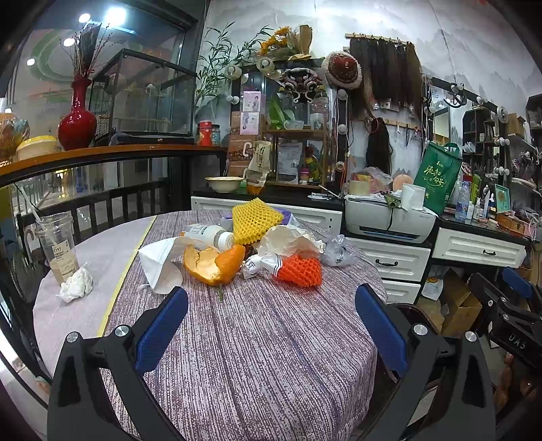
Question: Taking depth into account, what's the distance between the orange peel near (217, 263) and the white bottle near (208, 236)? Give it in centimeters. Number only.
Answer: 9.7

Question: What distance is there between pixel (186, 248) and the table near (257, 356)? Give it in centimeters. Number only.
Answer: 21.2

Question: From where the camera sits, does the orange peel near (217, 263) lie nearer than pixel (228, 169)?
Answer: Yes

